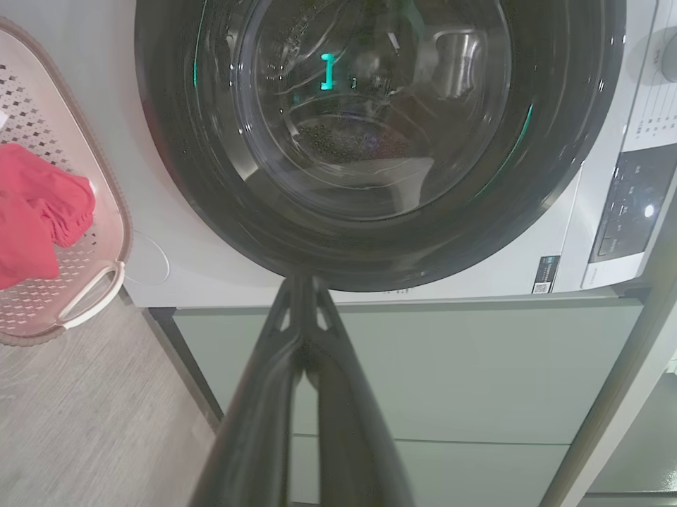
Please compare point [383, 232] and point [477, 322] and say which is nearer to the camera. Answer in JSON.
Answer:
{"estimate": "point [383, 232]"}
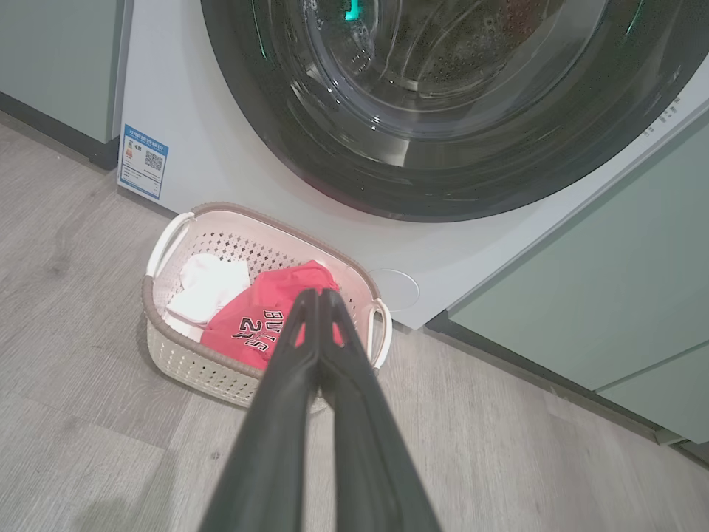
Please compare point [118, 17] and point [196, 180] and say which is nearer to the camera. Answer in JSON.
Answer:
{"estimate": "point [118, 17]"}
